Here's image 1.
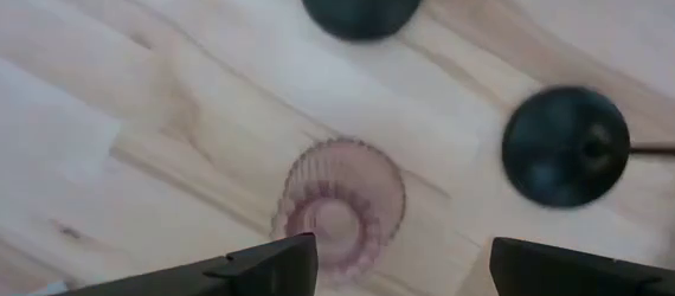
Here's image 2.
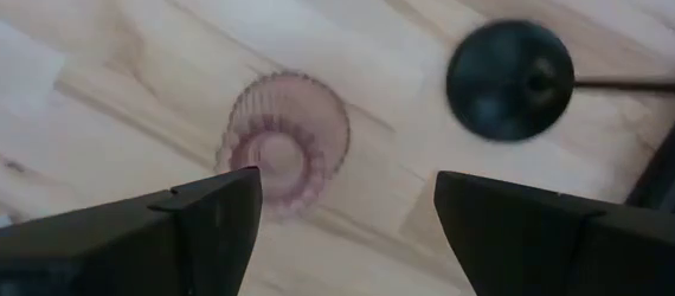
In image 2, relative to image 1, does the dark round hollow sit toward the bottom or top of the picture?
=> Top.
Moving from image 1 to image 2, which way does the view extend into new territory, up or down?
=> Down.
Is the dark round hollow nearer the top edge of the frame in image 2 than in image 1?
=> Yes.
